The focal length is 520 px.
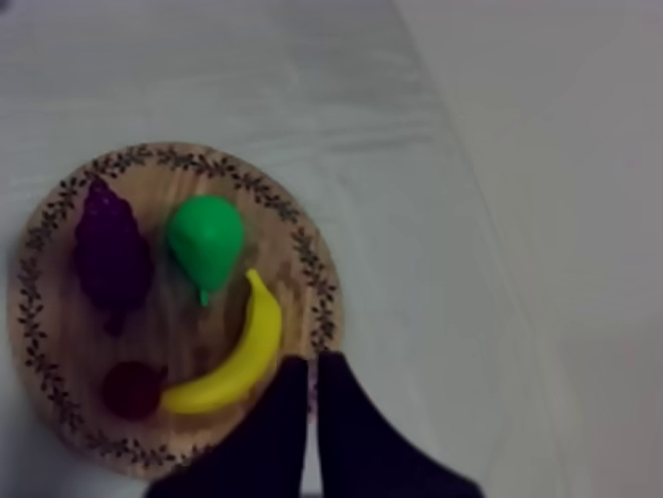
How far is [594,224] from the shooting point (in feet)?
1.741

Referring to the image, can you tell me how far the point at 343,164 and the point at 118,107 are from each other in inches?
9.62

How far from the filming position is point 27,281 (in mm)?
378

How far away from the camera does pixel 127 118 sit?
461 millimetres

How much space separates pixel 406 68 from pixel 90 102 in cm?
39.4

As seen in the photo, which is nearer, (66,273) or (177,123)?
(66,273)

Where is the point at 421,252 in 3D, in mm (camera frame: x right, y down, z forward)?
(98, 4, 559)

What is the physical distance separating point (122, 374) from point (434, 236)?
0.363 m

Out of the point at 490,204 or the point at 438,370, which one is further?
the point at 490,204

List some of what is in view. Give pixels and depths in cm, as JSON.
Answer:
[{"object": "banana", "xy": [232, 364], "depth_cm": 40.6}, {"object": "grapes", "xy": [113, 252], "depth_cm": 37.7}]

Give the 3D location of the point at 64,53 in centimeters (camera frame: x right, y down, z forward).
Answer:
(-27.3, -20.0, 44.8)

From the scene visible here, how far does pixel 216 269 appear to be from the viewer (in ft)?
1.380

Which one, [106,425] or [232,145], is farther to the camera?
[232,145]

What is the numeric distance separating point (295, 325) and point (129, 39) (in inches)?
13.53

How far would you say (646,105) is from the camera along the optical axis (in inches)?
18.25

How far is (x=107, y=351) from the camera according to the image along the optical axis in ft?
1.296

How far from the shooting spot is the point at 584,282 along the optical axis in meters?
0.546

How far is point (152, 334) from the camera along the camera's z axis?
1.368ft
